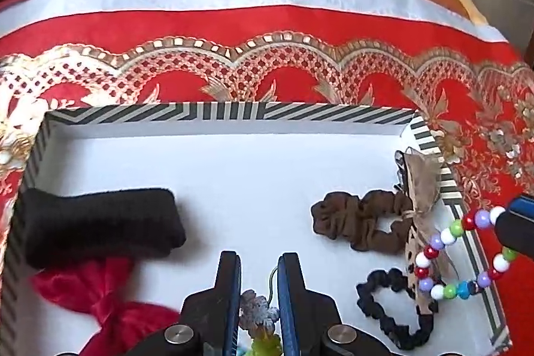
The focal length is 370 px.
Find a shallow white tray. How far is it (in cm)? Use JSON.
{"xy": [246, 170], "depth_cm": 29.3}
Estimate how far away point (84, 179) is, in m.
0.269
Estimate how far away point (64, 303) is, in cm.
19.3
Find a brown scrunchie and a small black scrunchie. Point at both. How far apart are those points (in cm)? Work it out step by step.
Brown scrunchie: at (345, 216), depth ~ 25.2 cm
Small black scrunchie: at (379, 278), depth ~ 24.3 cm
Gap across the image ~ 5.0 cm
Depth gap = 25.2 - 24.3 = 0.9 cm
Total distance = sqrt(gap across the image**2 + depth gap**2) = sqrt(5.0**2 + 0.9**2) = 5.1 cm
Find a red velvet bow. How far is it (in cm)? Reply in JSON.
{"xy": [89, 286], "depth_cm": 20.3}
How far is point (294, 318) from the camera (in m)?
0.085
